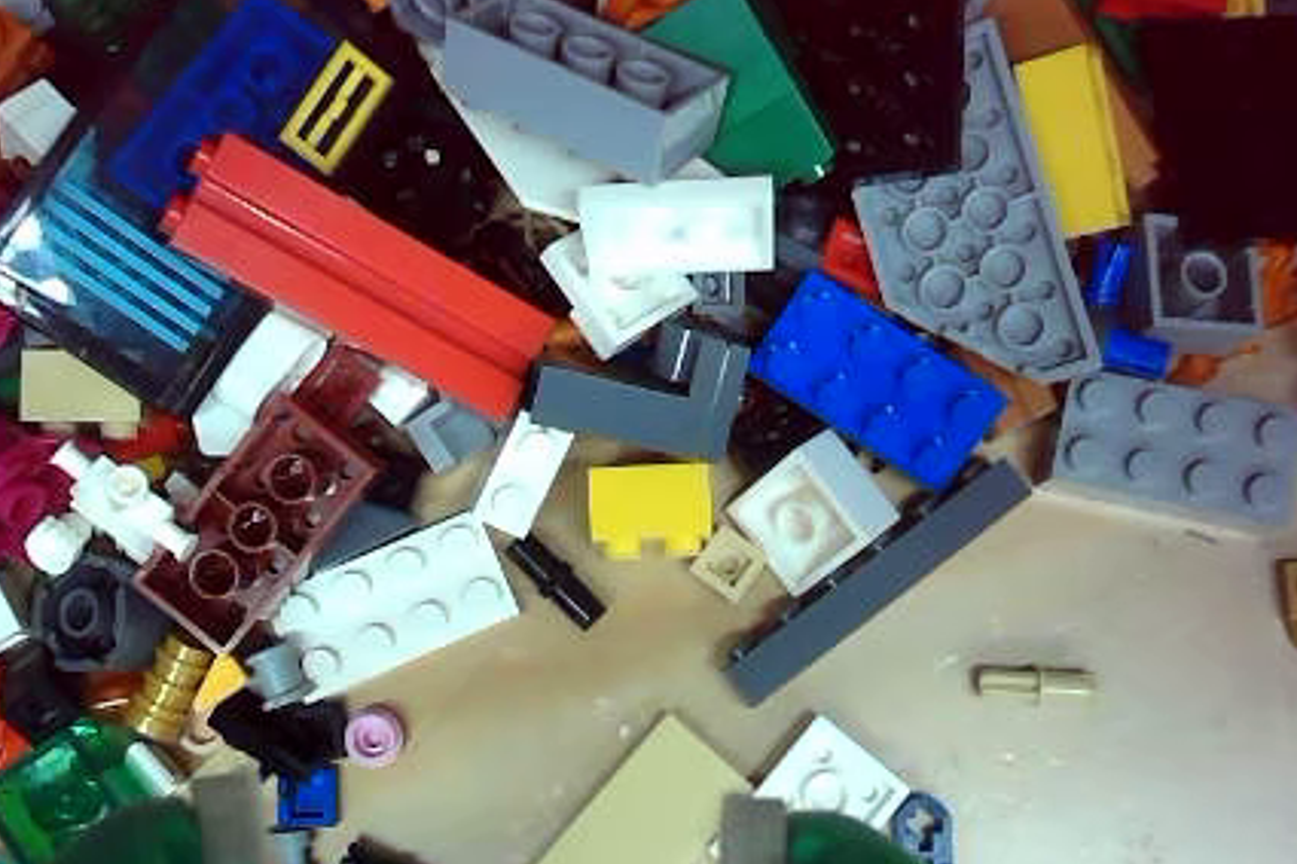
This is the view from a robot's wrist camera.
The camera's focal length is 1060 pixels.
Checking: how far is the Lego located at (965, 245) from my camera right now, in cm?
20.8 centimetres
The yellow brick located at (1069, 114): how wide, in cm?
1.4 centimetres
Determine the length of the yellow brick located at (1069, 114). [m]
0.037 metres
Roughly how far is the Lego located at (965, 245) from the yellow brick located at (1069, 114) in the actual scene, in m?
0.036 metres
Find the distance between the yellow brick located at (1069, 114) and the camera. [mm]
213 millimetres
